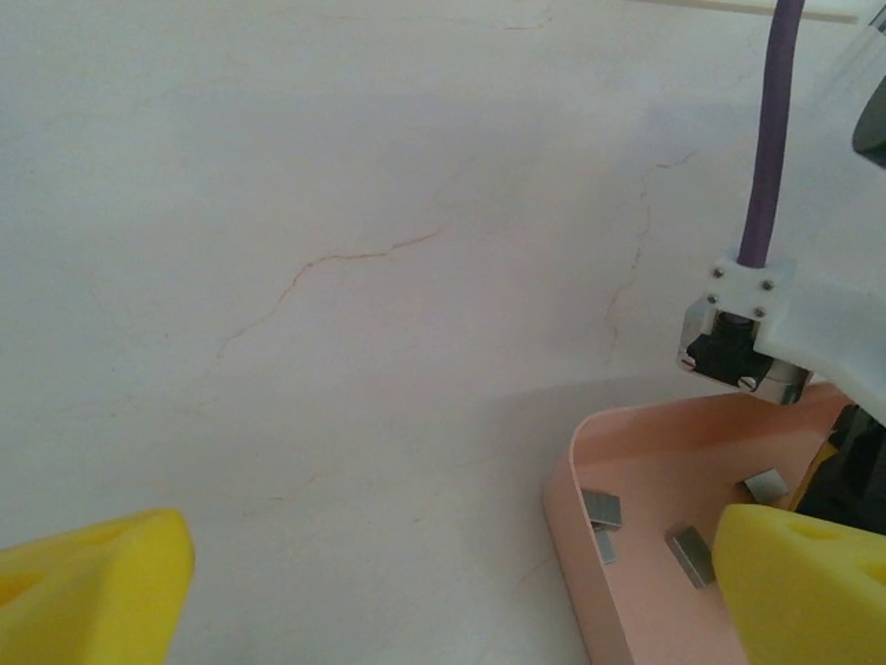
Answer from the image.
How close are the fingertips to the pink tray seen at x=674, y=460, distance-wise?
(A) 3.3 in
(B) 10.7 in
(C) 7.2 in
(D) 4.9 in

(C)

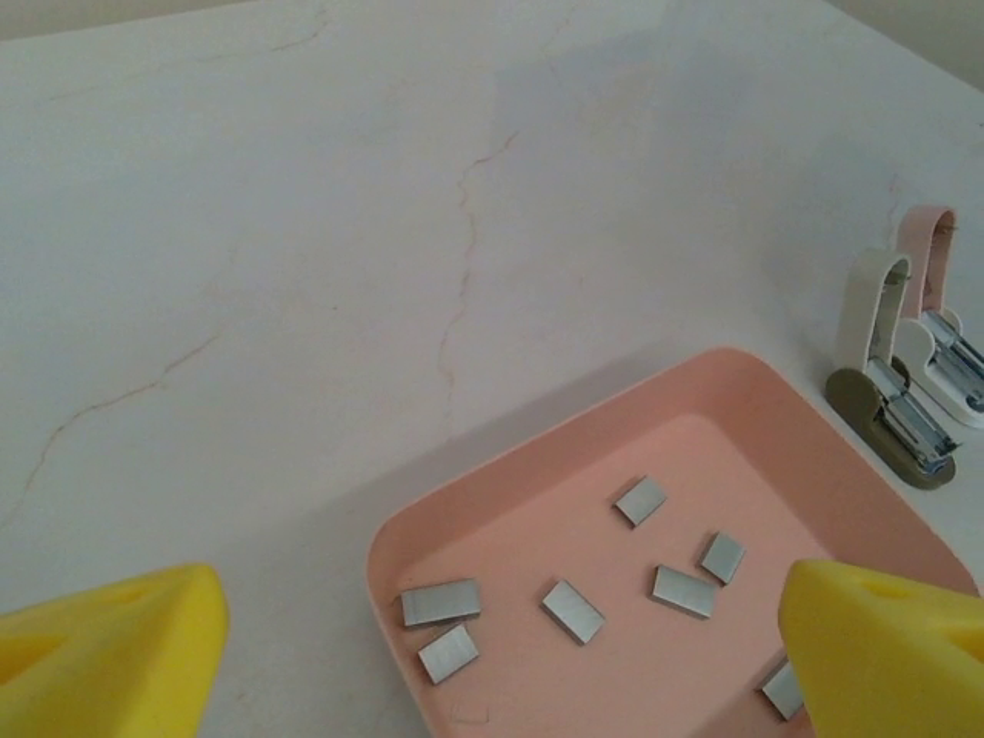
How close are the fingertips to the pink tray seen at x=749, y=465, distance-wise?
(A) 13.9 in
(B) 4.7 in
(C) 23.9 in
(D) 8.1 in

(D)

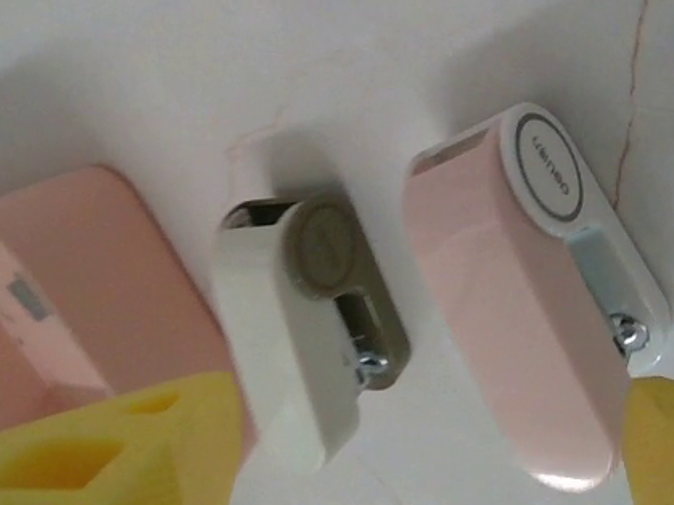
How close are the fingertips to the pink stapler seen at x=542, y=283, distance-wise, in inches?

1.1 in

